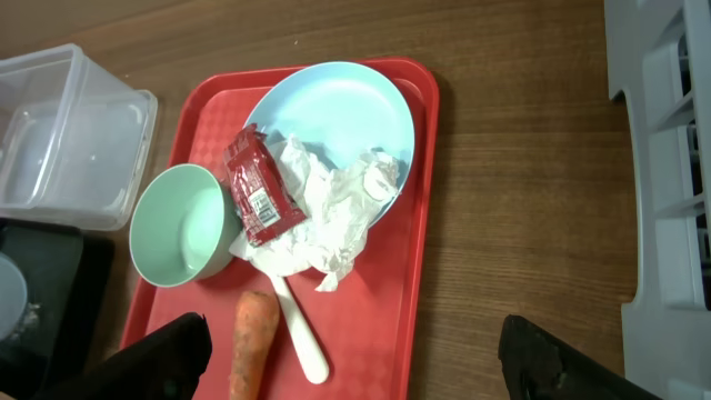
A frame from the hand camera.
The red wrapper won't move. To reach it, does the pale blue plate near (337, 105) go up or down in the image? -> Down.
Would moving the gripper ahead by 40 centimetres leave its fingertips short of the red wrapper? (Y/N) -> N.
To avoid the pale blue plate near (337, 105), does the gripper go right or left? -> Right.
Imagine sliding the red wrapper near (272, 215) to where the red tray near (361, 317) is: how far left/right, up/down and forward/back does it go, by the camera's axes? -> Right by 7.7 centimetres; down by 8.5 centimetres; back by 1.3 centimetres.
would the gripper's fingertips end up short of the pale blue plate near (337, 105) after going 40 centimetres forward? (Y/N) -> N.
